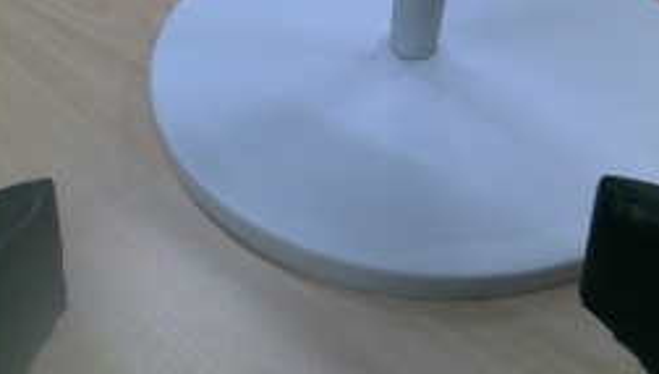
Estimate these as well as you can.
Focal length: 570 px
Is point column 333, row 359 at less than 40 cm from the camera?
yep
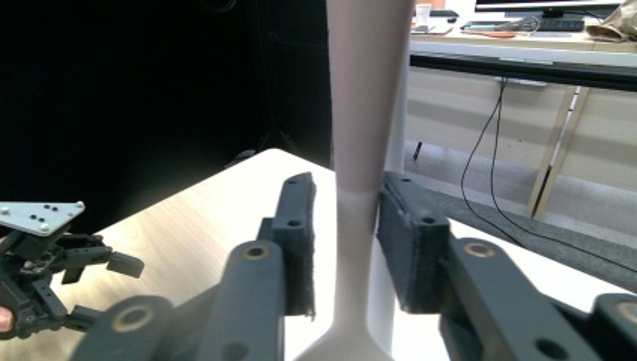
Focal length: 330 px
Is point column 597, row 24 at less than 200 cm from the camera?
yep
